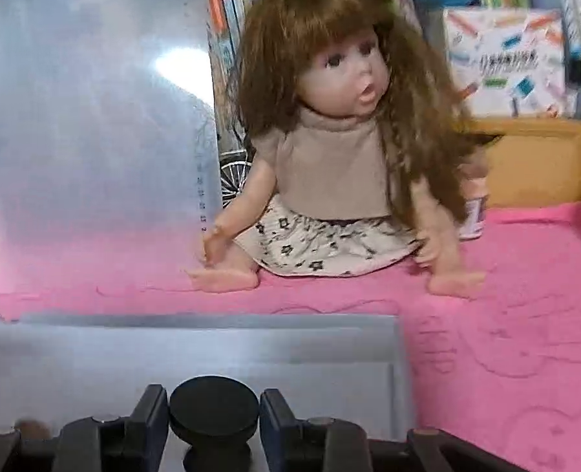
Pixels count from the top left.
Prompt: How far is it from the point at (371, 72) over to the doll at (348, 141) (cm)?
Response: 5.6 centimeters

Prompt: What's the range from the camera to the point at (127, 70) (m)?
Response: 0.381 meters

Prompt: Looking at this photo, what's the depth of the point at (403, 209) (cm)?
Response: 34.4 centimeters

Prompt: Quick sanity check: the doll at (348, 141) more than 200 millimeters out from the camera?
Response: yes

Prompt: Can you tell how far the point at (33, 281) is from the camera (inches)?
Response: 15.2 inches

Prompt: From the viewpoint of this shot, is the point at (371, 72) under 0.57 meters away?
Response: yes

